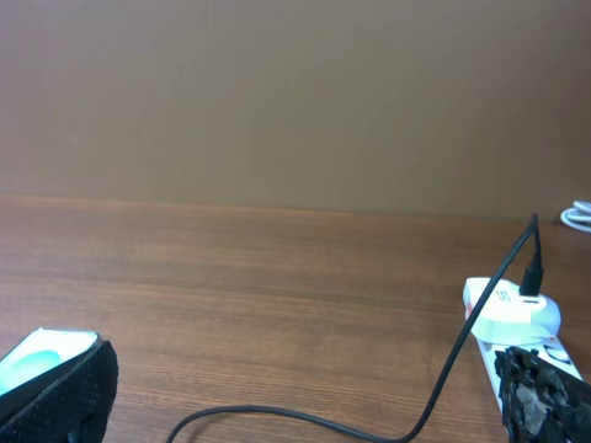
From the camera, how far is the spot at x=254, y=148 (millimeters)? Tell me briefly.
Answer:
Depth: 621 mm.
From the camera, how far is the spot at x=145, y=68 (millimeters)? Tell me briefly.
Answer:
Depth: 592 mm.
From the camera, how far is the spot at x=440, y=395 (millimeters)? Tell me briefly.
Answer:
Depth: 313 mm.
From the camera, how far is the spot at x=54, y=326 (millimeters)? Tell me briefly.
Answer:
Depth: 397 mm.
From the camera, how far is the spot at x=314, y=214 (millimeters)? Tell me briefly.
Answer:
Depth: 632 mm.
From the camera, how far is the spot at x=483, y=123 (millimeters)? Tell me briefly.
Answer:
Depth: 556 mm.
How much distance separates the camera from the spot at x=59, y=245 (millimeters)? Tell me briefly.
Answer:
I'd estimate 547 mm.
